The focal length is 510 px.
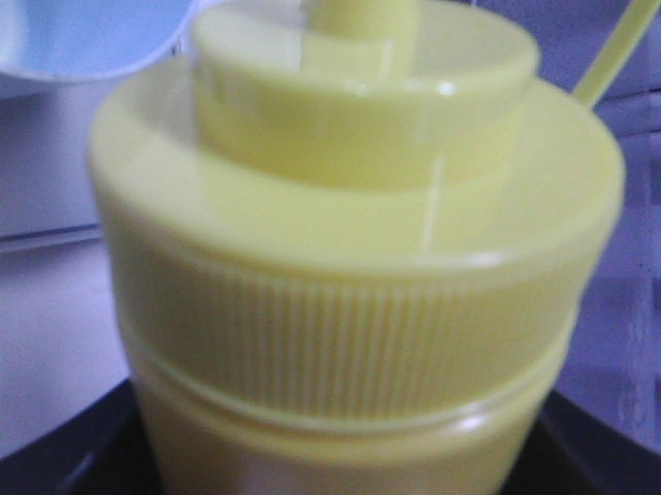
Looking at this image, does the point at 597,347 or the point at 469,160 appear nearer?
the point at 469,160

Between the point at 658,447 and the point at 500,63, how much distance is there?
0.959 m

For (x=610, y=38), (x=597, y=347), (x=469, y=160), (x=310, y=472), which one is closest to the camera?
(x=310, y=472)

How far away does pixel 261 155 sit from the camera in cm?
6.1

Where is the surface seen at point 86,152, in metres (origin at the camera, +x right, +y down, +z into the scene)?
(-0.085, -0.029, 0.180)

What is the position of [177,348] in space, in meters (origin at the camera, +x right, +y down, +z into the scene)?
(-0.016, 0.012, 0.053)

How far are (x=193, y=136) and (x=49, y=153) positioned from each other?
0.437ft

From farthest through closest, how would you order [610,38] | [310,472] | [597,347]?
[597,347], [610,38], [310,472]

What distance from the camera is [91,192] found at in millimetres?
182

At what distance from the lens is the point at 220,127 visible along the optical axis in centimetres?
6.3

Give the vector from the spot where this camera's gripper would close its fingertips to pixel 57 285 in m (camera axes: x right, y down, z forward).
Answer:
(-0.113, -0.012, 0.092)

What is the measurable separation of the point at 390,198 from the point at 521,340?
5.7 cm

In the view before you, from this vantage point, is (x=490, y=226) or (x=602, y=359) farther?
(x=602, y=359)

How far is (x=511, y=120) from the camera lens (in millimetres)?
82

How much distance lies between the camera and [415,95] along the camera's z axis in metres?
0.061

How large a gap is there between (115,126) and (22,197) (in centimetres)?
12.3

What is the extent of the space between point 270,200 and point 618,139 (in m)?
0.641

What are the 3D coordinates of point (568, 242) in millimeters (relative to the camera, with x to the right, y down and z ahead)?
(62, 2, 131)

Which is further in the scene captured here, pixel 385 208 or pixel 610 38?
pixel 610 38

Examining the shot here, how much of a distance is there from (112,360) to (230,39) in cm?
19.9

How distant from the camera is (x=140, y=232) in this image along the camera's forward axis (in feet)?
0.165

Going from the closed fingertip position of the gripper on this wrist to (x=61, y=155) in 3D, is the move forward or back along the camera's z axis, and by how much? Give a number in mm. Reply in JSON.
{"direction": "forward", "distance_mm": 57}

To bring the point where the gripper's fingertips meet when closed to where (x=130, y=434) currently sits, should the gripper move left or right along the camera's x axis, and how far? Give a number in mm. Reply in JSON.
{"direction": "left", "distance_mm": 23}

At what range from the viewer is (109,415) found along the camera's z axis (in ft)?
0.171

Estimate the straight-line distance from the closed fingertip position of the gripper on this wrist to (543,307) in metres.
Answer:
0.052

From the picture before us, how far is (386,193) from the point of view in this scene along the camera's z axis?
6.1 cm

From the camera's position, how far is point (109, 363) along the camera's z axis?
0.225 meters
